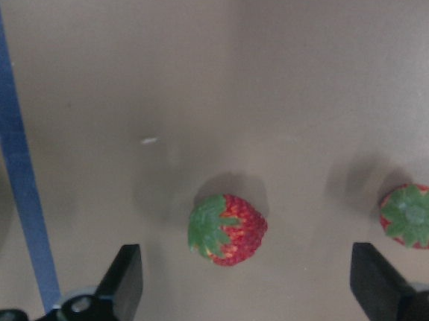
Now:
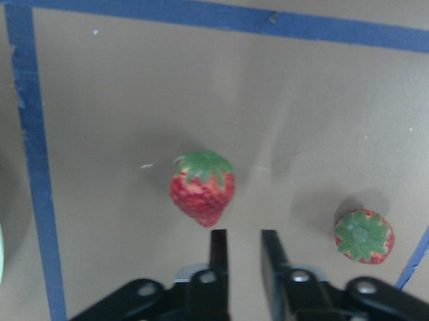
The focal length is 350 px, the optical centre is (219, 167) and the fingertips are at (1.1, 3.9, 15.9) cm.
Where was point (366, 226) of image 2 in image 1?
[423, 204]
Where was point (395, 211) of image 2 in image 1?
out of view
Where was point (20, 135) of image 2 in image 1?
out of view
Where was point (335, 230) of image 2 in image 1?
[381, 210]
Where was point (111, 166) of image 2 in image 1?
[105, 143]
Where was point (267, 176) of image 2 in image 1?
[298, 148]
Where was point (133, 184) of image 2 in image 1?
[134, 164]
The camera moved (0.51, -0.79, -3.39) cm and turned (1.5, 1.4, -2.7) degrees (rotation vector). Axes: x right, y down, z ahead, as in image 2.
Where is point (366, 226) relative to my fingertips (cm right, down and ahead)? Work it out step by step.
In image 1: (423, 204)
Lens distortion: small
Corrected for the turn = (423, 204) rotated by (-1.5, -1.4, 2.7) degrees = (410, 222)
Disparity in x = 410 − 366 = 44 px
Pixels from centre = 410 − 219 = 191 px
Depth = (focal length × move right − pixels from centre × move ahead) ÷ disparity = (350 × 0.51 − 191 × (-3.39)) ÷ 44 = (178.5 − (-647.49)) ÷ 44 = 825.99 ÷ 44 = 18.8 cm
Right of the camera = (x − centre x) × depth ÷ focal length = (366 − 219) × 18.8 ÷ 350 = 7.9 cm
Down from the camera = (y − centre y) × depth ÷ focal length = (226 − 167) × 18.8 ÷ 350 = 3.2 cm
From the fingertips = (right, down, depth) − fingertips = (7.9, 3.2, 18.8) − (1.1, 3.9, 15.9) = (6.8, -0.7, 2.9) cm
If I closed now, would that point be between the fingertips? no
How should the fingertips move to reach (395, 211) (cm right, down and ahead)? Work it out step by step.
In image 1: out of view, so can't triangulate
Depth by eye ≈ 21.5 cm
Right of the camera = (x − centre x) × depth ÷ focal length = (395 − 219) × 21.5 ÷ 350 = 10.8 cm
Down from the camera = (y − centre y) × depth ÷ focal length = (211 − 167) × 21.5 ÷ 350 = 2.7 cm
From the fingertips = (right, down, depth) − fingertips = (10.8, 2.7, 21.5) − (1.1, 3.9, 15.9) = (9.7, -1.2, 5.6) cm
If I closed now, would that point be between the fingertips? no
